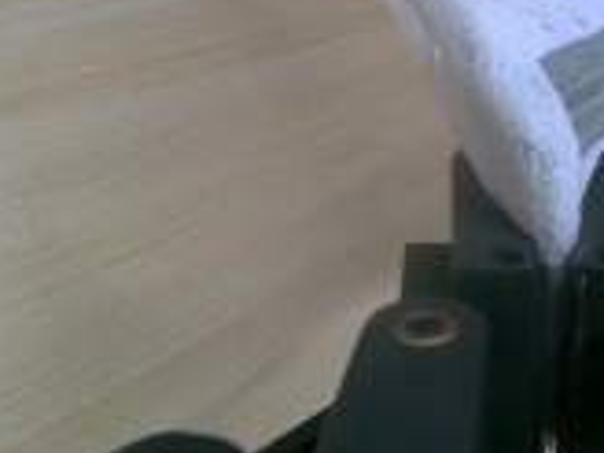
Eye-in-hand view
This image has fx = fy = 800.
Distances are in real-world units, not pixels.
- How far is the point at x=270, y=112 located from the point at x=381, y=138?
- 28 millimetres
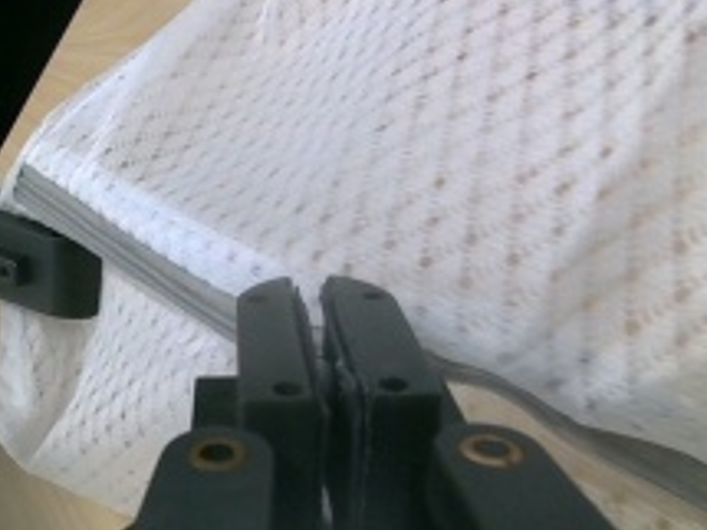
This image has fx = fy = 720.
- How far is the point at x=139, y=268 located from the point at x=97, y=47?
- 300 millimetres
